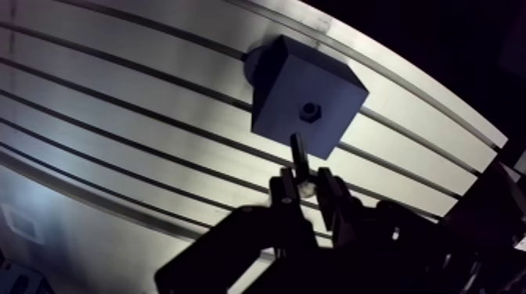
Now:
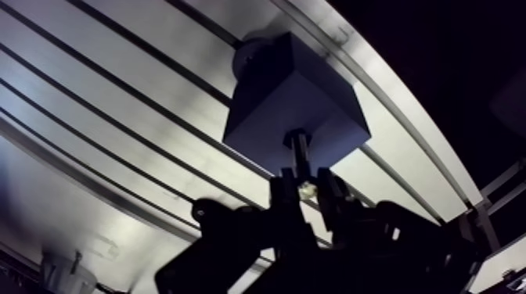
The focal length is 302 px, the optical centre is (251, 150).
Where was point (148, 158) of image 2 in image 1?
[193, 179]
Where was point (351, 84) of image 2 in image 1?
[345, 63]
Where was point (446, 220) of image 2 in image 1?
[481, 171]
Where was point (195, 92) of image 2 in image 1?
[220, 107]
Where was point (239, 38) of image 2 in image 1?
[244, 51]
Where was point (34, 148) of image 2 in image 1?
[87, 196]
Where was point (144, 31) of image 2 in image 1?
[165, 66]
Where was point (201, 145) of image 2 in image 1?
[236, 154]
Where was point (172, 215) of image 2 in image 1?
hidden
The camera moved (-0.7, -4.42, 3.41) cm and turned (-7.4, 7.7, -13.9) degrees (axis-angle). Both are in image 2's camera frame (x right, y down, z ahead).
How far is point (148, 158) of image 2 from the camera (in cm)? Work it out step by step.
In image 1: (193, 179)
Lens distortion: small
Corrected for the turn = (193, 179) rotated by (7.4, -7.7, 13.9) degrees = (149, 120)
Disparity in y = 120 - 158 = -38 px
Pixels from centre = 120 - 150 = -30 px
Depth = (focal length · move down - pixels from centre · move ahead) / disparity = (302 · (-4.42) - (-30) · 3.41) / (-38) = (-1334.84 - (-102.3)) / (-38) = -1232.54 / (-38) = 32.4 cm
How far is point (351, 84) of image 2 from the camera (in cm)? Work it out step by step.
In image 1: (345, 63)
Lens distortion: too large to triangulate
Depth ≈ 24.6 cm
